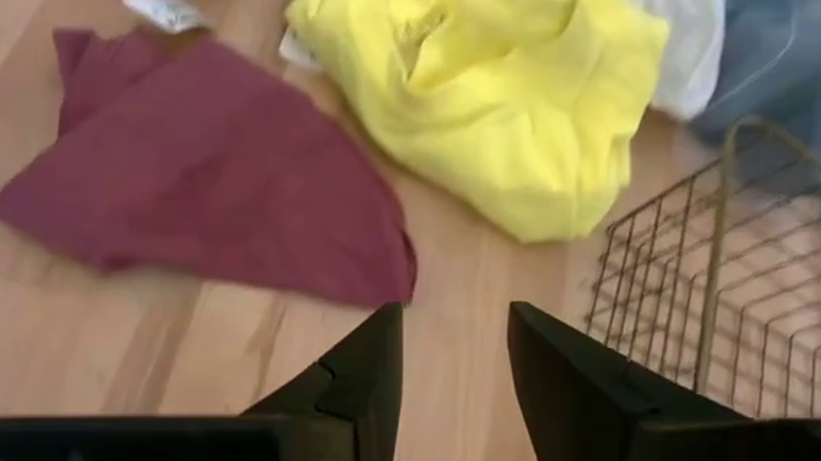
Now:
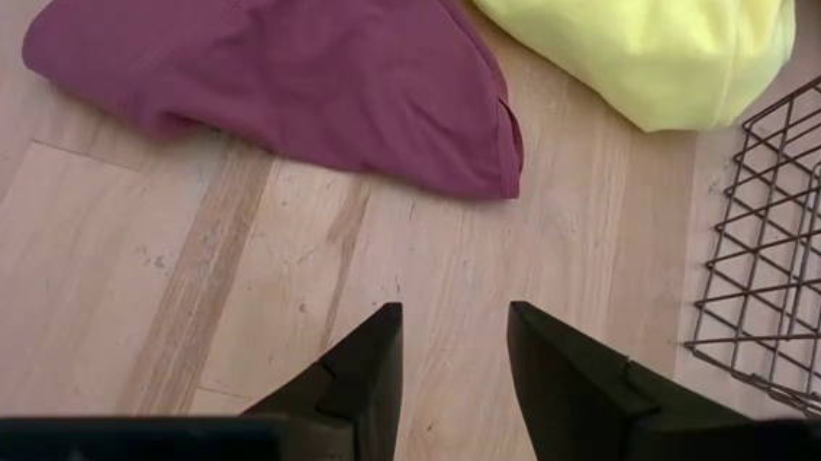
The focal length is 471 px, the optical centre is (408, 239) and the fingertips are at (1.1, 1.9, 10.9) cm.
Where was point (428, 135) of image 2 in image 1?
[335, 256]
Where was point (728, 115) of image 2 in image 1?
[582, 231]
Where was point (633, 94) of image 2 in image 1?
[509, 216]
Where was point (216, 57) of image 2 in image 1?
[156, 206]
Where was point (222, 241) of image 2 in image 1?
[158, 353]
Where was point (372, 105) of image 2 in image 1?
[287, 236]
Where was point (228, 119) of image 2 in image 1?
[164, 257]
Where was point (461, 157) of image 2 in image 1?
[363, 273]
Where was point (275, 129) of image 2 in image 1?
[204, 258]
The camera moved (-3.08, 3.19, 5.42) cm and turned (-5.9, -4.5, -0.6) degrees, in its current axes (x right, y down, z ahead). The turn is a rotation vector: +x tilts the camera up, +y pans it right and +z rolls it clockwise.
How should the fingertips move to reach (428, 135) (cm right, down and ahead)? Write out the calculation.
Match in image 1: (335, 256)
Lens distortion: small
Corrected for the turn = (335, 256) rotated by (5.9, 4.5, 0.6) degrees = (373, 207)
Shift in y = 207 - 135 = 72 px
Pixels from centre = 207 - 239 = -32 px
Depth = (focal length * move down - pixels from centre * move ahead) / shift = (471 * 3.19 - (-32) * 5.42) / 72 = (1502.49 - (-173.44)) / 72 = 1675.93 / 72 = 23.3 cm
Right of the camera = (x - centre x) * depth / focal length = (428 - 408) * 23.3 / 471 = 1.0 cm
Down from the camera = (y - centre y) * depth / focal length = (135 - 239) * 23.3 / 471 = -5.1 cm
Offset = (right, down, depth) - fingertips = (1.0, -5.1, 23.3) - (1.1, 1.9, 10.9) = (-0.1, -7.0, 12.4) cm
Is that point where the fingertips would close? no
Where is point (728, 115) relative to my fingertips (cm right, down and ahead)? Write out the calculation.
Match in image 1: (582, 231)
Lens distortion: small
Corrected for the turn = (582, 231) rotated by (5.9, 4.5, 0.6) degrees = (627, 183)
Shift in x = 627 - 728 = -101 px
Pixels from centre = 627 - 408 = 219 px
Depth = (focal length * move right - pixels from centre * move ahead) / shift = (471 * (-3.08) - 219 * 5.42) / (-101) = (-1450.68 - 1186.98) / (-101) = -2637.66 / (-101) = 26.1 cm
Right of the camera: about 18.0 cm
Down from the camera: about -7.0 cm
Offset = (right, down, depth) - fingertips = (18.0, -7.0, 26.1) - (1.1, 1.9, 10.9) = (16.9, -8.9, 15.2) cm
Is that point where the fingertips would close? no
